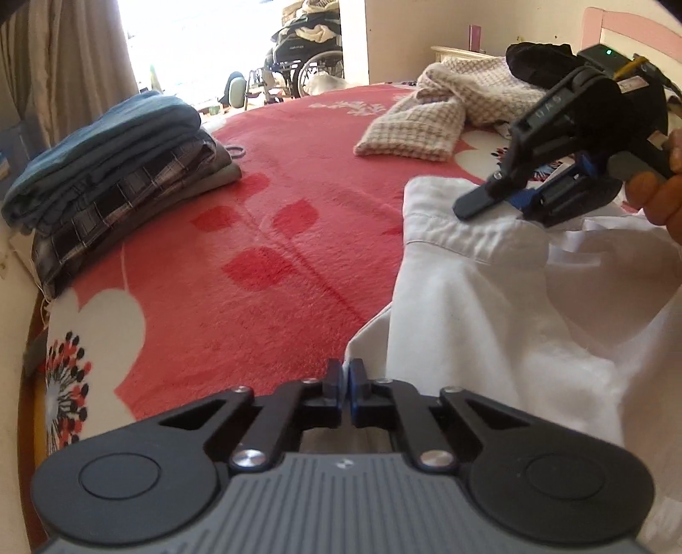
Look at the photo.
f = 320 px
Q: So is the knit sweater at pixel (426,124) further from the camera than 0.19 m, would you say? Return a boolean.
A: True
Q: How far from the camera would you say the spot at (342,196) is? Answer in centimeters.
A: About 29 cm from the camera.
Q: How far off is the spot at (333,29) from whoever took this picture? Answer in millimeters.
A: Roughly 1495 mm from the viewpoint.
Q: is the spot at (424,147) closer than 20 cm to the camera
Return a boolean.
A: False
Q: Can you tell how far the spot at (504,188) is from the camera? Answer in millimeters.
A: The spot at (504,188) sits about 179 mm away.
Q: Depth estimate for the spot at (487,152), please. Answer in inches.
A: Roughly 14 in from the viewpoint.
